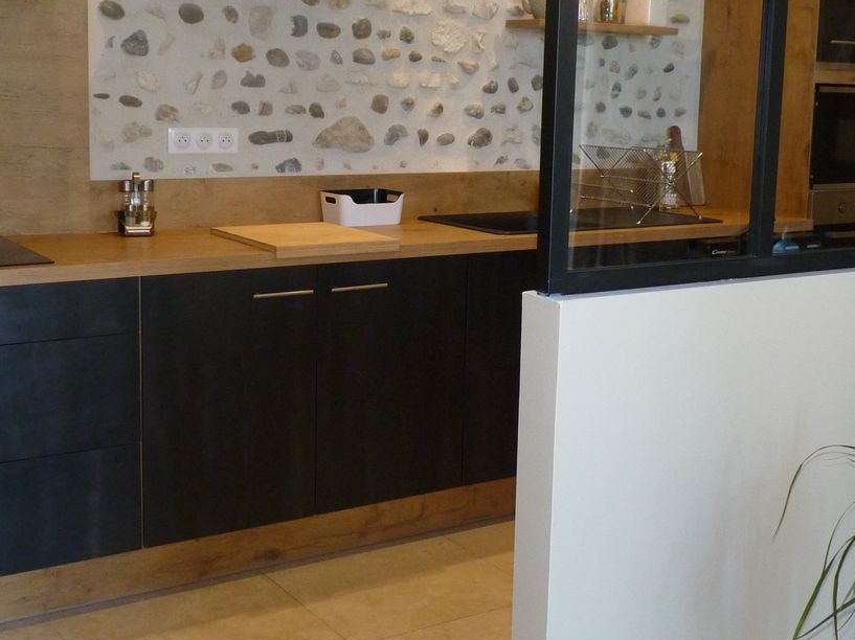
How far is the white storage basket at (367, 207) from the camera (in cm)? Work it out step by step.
Edges: (320, 208), (403, 206)
Real span ≈ 27.5 cm
Span in pixels = √((403 - 320)² + (208 - 206)²) = 83 px
Focal length ≈ 1170 px
Distance = focal length · real span / span in pixels = 1170 · 27.5 / 83 = 387.7 cm
